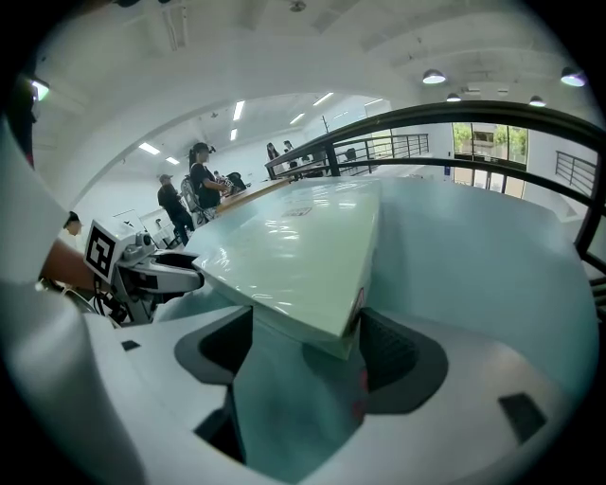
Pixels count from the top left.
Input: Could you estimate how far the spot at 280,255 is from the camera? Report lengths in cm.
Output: About 12.1 cm
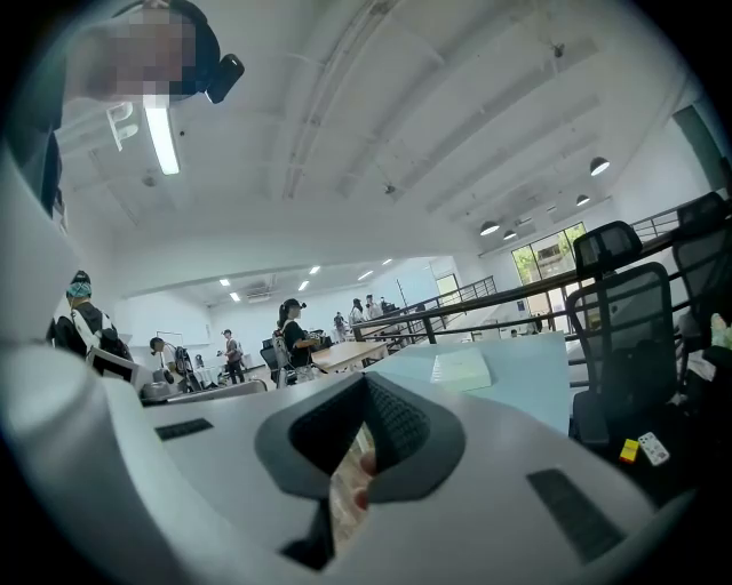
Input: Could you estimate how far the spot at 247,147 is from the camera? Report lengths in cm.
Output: About 167.4 cm
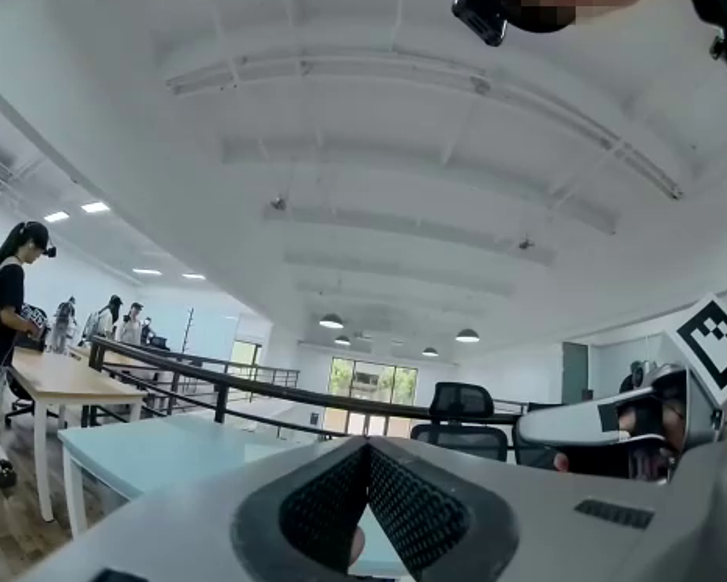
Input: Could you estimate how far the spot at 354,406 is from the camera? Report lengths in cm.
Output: About 132.4 cm
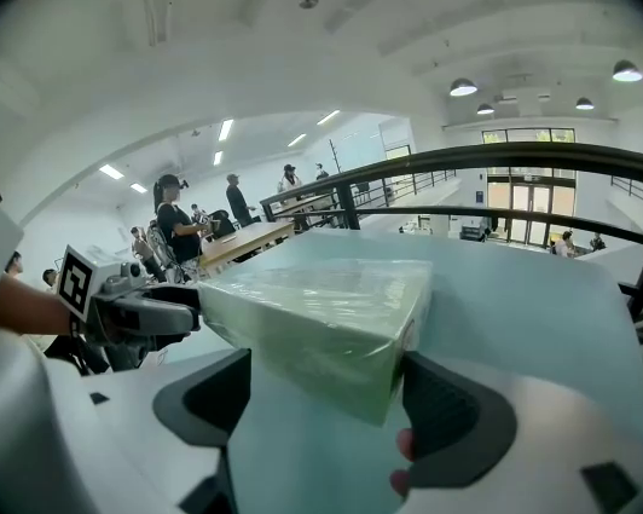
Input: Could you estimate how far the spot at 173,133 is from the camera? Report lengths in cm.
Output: About 150.2 cm
